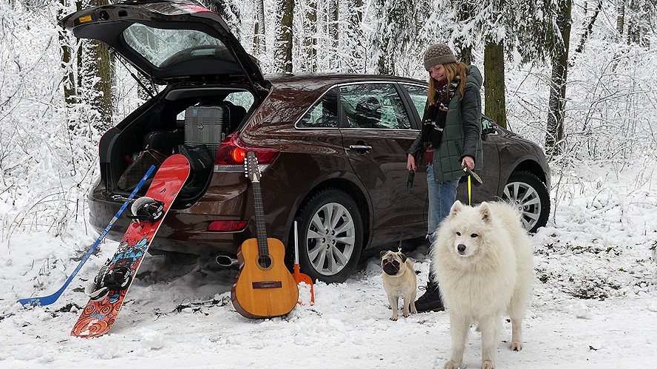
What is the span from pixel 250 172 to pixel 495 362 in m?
2.14

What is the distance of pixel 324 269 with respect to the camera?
5.04 m

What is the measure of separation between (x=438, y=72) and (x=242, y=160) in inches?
66.2

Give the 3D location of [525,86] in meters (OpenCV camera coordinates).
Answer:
(5.14, -2.54, 15.15)

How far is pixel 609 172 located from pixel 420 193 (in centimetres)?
659

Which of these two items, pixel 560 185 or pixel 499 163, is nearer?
pixel 499 163

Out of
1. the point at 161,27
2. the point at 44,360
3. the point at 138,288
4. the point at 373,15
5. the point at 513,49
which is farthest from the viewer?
the point at 373,15

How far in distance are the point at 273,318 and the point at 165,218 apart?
113cm

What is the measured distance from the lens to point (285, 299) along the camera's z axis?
4.33m

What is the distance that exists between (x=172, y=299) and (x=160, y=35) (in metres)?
2.23

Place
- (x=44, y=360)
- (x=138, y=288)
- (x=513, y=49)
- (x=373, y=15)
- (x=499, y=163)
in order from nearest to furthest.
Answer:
(x=44, y=360) → (x=138, y=288) → (x=499, y=163) → (x=513, y=49) → (x=373, y=15)

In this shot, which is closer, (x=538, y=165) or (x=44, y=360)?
(x=44, y=360)

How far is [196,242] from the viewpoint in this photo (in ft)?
14.4

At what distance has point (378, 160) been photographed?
208 inches

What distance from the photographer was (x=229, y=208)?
434cm

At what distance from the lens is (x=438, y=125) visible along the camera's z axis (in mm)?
4631

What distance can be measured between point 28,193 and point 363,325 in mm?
6036

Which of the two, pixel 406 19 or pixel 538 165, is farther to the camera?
pixel 406 19

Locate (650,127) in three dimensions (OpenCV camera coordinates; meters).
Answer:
(6.81, -1.20, 12.33)

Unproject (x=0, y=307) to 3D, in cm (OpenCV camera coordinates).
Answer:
(-261, 97, 459)

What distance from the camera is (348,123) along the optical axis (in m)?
5.19

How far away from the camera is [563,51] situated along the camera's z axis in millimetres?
8436

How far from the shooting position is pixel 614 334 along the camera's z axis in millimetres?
4019
